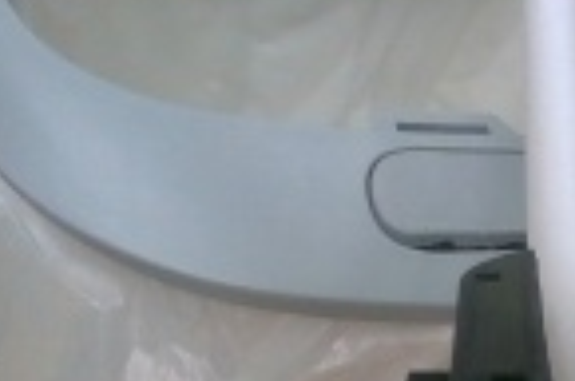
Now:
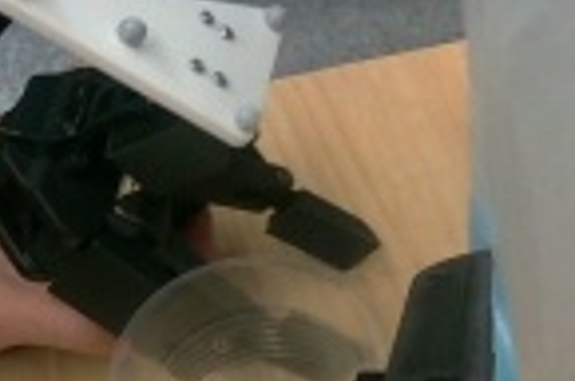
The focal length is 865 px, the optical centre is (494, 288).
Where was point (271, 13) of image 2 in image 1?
out of view
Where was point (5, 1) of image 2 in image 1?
out of view
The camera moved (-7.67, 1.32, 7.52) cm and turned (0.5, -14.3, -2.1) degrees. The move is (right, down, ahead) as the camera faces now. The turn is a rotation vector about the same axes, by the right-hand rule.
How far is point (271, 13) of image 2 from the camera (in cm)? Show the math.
Match in image 1: out of view, so can't triangulate
Estimated depth ≈ 26.4 cm
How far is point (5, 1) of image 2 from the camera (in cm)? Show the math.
Match in image 1: out of view, so can't triangulate
Estimated depth ≈ 19.4 cm
